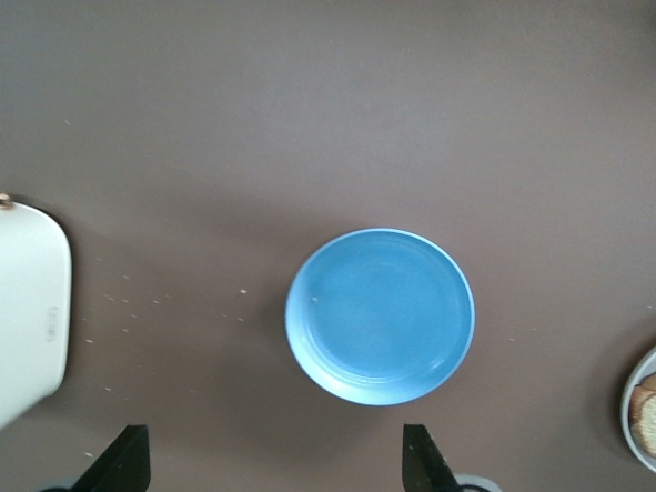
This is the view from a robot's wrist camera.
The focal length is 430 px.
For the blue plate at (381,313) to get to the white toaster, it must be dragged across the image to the left.
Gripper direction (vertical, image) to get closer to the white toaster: up.
